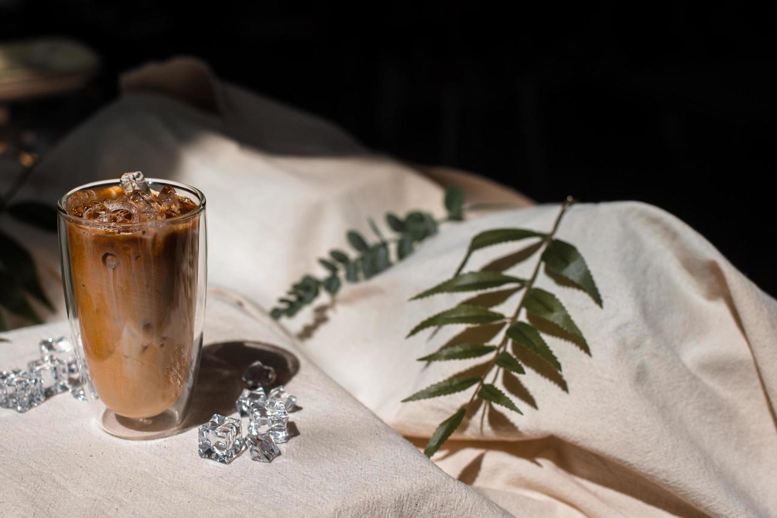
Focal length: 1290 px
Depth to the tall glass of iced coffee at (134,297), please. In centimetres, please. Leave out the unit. 69.8
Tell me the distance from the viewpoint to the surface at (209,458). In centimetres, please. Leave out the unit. 70.4
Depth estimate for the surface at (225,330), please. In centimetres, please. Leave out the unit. 84.4
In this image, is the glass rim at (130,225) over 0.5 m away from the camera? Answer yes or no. Yes.
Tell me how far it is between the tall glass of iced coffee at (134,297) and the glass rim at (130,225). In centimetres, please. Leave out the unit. 4.2
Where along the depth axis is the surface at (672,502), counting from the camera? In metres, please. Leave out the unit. 0.762
